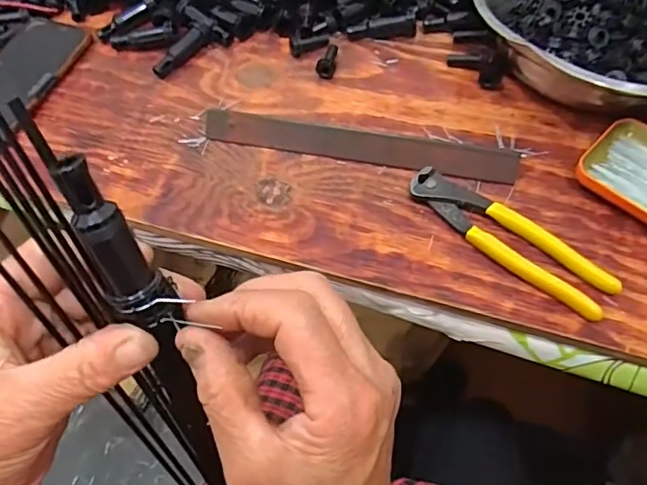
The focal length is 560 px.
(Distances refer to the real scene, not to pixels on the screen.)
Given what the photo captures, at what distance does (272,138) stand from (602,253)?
0.924 ft

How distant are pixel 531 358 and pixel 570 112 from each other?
222 mm

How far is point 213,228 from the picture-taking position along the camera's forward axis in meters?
0.45

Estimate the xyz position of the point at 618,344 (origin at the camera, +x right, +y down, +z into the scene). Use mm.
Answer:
(202, 70, 381)

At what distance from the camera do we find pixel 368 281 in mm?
421

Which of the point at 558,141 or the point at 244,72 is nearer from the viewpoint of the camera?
the point at 558,141

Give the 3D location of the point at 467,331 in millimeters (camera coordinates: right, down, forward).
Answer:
(109, 67, 424)

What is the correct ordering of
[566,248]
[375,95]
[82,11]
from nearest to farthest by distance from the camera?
[566,248], [375,95], [82,11]

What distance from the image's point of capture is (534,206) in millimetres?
442

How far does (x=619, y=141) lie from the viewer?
45.8 cm

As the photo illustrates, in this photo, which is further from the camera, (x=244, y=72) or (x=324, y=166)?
(x=244, y=72)

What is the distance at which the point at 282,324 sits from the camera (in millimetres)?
209

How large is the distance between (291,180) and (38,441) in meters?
0.29

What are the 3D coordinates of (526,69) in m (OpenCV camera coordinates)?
(0.179, -0.152, 0.492)

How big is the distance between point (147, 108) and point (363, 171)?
22.1 centimetres

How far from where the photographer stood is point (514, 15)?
0.53 meters

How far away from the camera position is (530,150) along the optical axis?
0.47 m

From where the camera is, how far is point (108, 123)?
52.1 centimetres

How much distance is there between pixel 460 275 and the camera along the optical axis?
414 mm

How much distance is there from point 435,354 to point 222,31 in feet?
2.54

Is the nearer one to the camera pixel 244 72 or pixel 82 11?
pixel 244 72

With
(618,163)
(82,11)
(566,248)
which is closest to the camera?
(566,248)

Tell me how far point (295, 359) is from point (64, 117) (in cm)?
43.1
